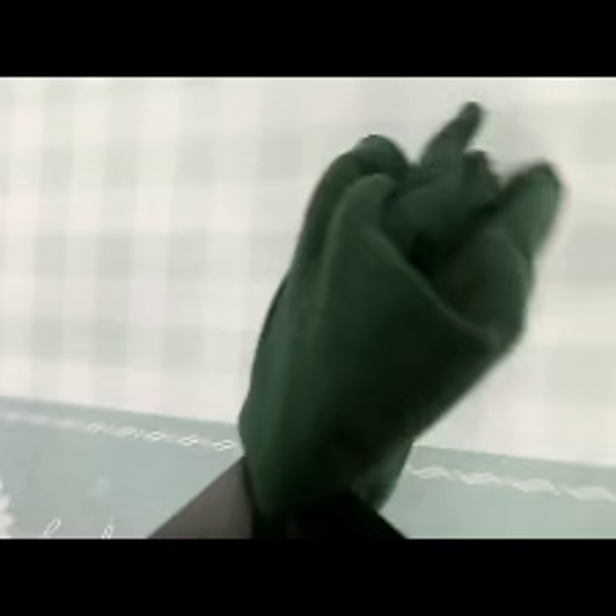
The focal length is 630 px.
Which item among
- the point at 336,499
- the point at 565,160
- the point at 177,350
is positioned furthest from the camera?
the point at 177,350

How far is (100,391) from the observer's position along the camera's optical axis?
60.5cm

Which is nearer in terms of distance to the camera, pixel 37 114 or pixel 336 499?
pixel 336 499

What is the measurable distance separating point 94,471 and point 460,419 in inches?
13.70

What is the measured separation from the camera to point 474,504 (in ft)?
1.512

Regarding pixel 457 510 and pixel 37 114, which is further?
pixel 37 114

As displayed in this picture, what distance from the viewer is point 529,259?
436mm

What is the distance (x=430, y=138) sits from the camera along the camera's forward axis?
1.524ft

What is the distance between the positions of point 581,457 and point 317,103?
1.075ft

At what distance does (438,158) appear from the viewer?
1.512ft

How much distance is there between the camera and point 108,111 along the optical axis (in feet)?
1.938

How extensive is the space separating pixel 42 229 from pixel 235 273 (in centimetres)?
22.3

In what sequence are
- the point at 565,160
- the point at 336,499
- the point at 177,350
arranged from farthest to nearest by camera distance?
the point at 177,350 > the point at 565,160 > the point at 336,499

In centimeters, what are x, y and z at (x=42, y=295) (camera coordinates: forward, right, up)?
(63.2, -22.5, 4.7)

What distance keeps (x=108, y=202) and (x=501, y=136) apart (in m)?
0.349

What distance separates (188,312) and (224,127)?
0.161m

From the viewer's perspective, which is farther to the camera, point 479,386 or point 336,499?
point 479,386

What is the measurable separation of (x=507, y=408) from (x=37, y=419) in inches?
17.62

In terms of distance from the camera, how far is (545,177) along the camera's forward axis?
432 millimetres

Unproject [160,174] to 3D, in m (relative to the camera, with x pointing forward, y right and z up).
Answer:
(0.568, -0.096, 0.151)

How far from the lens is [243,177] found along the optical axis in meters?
0.532

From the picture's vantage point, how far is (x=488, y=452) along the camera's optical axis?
456mm

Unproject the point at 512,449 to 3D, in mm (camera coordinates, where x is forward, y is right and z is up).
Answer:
(448, 174, -76)
